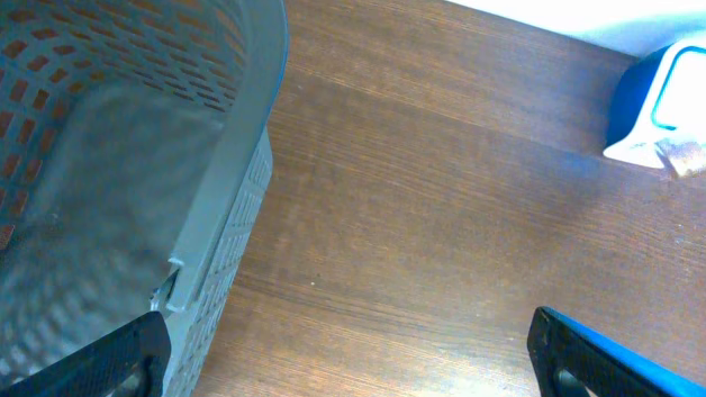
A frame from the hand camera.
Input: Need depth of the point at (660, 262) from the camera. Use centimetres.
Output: 45 cm
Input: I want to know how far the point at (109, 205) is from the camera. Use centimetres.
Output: 41 cm
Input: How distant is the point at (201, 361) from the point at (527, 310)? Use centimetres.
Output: 38 cm
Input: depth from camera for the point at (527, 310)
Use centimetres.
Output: 44 cm
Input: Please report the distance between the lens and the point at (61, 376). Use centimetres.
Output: 6 cm
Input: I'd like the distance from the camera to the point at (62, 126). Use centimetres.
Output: 40 cm
